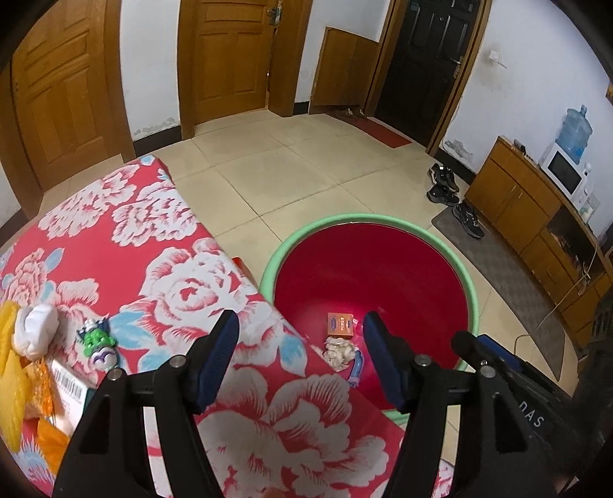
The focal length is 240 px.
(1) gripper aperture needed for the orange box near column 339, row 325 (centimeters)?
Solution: The orange box near column 339, row 325: about 4.9 cm.
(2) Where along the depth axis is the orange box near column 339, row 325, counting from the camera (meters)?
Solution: Depth: 0.410 m.
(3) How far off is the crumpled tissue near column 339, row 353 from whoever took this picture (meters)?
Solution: About 0.386 m from the camera.
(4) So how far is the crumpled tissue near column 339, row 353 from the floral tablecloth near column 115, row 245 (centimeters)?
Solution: Around 37.3 cm, point to point.
